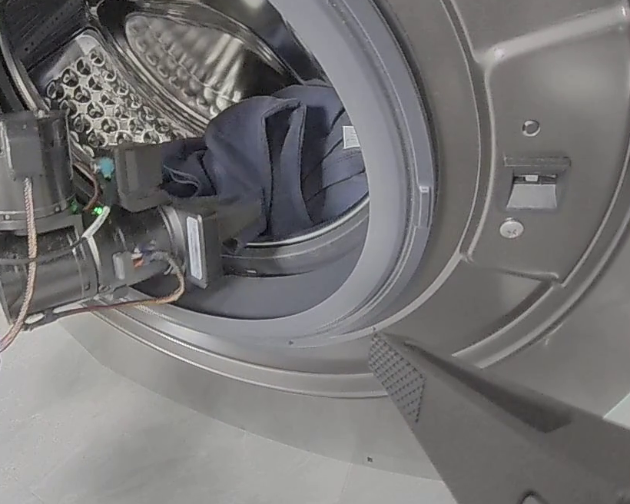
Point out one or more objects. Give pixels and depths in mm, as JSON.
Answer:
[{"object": "dark blue cloth", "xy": [283, 154], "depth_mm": 381}]

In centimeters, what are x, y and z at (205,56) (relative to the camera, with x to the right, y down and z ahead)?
(-12.6, -23.9, 44.0)

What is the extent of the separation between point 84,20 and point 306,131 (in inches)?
12.88

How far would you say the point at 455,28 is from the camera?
9.8 centimetres

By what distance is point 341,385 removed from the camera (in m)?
0.29

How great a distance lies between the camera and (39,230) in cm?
17.7

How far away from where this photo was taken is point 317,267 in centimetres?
28.0

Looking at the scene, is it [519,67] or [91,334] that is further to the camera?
[91,334]

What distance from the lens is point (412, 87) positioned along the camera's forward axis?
111 millimetres

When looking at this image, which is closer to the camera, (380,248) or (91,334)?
(380,248)

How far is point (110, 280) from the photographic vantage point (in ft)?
0.73

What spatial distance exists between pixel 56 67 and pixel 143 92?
0.13 meters

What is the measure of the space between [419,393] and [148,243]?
0.617 ft

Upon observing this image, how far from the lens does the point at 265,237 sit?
1.120 feet

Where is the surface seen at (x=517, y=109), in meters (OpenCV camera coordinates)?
(0.061, -0.037, 0.112)

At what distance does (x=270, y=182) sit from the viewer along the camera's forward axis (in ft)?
1.24

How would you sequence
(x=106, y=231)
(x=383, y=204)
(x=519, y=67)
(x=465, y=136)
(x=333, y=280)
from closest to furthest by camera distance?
(x=519, y=67) < (x=465, y=136) < (x=383, y=204) < (x=106, y=231) < (x=333, y=280)

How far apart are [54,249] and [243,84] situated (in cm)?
35.3
